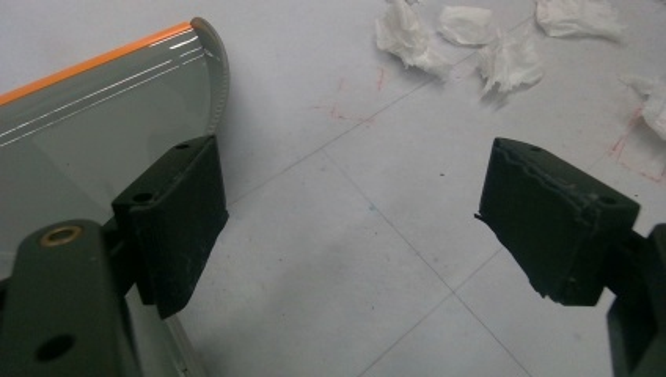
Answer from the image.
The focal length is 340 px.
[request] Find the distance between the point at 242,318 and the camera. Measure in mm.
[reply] It's about 133 mm away.
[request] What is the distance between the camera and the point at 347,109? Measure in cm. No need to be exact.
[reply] Estimated at 19 cm.
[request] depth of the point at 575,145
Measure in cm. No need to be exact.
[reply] Estimated at 17 cm.
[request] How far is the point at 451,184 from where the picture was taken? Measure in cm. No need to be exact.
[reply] Approximately 16 cm.
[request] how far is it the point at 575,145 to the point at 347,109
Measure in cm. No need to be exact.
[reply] I'd say 12 cm.
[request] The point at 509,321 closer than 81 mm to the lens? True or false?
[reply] False.
